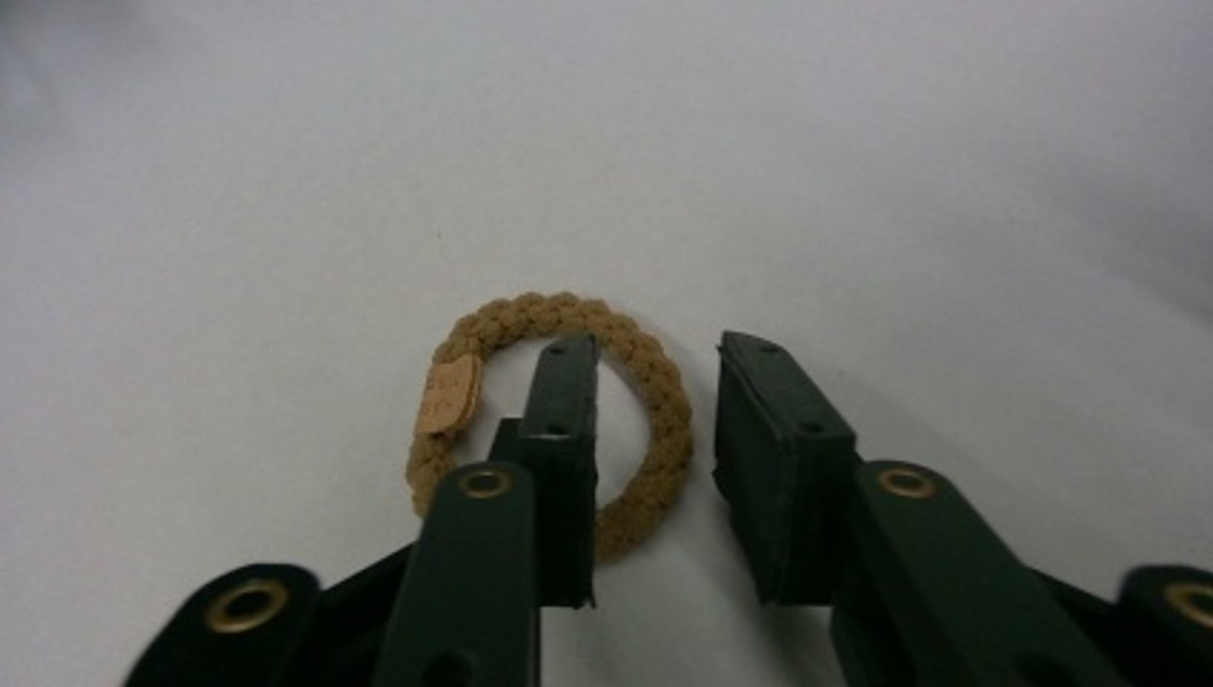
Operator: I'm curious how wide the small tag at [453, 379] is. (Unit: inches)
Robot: 0.4 inches
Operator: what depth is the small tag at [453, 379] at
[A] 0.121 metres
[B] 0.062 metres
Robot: [A] 0.121 metres
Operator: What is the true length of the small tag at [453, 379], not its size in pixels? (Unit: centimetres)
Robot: 1.6 centimetres
